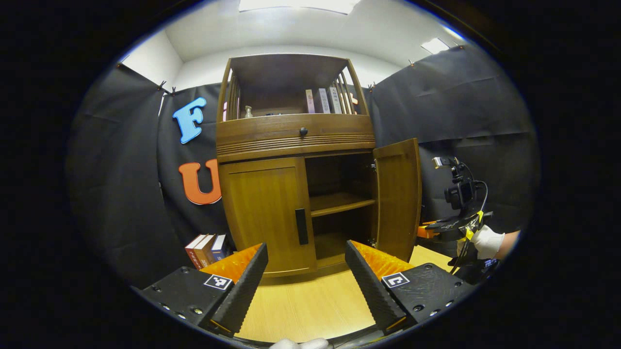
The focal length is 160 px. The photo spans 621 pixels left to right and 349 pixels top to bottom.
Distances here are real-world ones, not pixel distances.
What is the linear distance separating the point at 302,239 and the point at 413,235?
339 mm

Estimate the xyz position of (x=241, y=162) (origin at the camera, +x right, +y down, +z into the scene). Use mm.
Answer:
(-201, -48, 435)

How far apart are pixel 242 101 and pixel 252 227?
756mm

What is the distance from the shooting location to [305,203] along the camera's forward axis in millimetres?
475

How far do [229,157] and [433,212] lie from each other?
1211mm

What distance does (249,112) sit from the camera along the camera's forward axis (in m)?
0.718

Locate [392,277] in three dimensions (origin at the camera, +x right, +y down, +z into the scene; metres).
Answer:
(0.052, 0.071, 0.065)

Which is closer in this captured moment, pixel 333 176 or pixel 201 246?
pixel 201 246

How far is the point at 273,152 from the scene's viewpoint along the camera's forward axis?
44.9 centimetres

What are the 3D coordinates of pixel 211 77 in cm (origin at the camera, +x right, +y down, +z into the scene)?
(-78.9, -91.6, 83.4)

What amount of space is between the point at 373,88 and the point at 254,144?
1360 mm

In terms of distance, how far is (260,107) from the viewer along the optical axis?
77.0 cm

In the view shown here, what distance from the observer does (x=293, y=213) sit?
0.470 meters

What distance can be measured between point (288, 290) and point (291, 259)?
178 mm

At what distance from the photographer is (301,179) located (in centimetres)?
47.1

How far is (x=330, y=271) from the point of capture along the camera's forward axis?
0.566 meters

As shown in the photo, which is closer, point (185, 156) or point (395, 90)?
point (185, 156)

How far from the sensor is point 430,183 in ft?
2.698

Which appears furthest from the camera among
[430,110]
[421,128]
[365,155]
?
[421,128]

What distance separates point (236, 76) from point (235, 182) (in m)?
0.614

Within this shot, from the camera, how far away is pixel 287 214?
465 mm

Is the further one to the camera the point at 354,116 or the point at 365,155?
the point at 365,155

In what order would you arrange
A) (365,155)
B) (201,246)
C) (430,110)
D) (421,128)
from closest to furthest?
(201,246)
(365,155)
(430,110)
(421,128)
